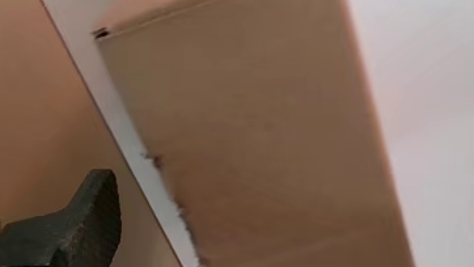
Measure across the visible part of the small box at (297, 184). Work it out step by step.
Real size ≈ 4.8 cm
Edges: (183, 215), (389, 160)
Apparent size = √((389 - 183)² + (215 - 160)²) = 213 px
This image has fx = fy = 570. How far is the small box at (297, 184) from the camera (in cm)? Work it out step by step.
Distance from the camera = focal length · real size / apparent size = 570 · 4.8 / 213 = 12.8 cm
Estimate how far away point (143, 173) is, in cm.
37.3
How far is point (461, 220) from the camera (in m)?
0.427
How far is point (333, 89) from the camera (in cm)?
11.8
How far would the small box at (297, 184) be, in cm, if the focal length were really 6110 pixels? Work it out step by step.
Distance from the camera = focal length · real size / apparent size = 6110 · 4.8 / 213 = 137.7 cm
